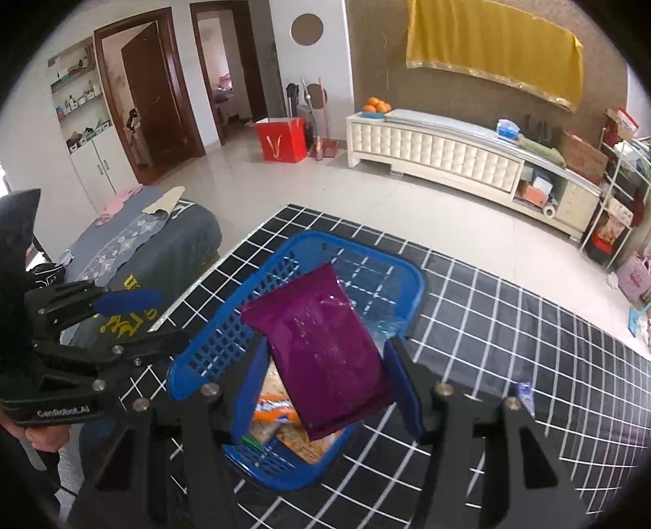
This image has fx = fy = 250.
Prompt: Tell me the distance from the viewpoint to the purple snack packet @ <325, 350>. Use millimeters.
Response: 112 mm.

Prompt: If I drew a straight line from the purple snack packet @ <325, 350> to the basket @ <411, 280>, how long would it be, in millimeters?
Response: 182 mm.

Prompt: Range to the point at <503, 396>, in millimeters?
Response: 256 mm.

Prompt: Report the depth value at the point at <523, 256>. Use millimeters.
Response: 993 mm.

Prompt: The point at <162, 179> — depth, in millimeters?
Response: 2191 mm.

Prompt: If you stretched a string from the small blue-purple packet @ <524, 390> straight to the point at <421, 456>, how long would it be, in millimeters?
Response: 171 mm.

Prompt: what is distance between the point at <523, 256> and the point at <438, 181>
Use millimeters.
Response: 710 mm.

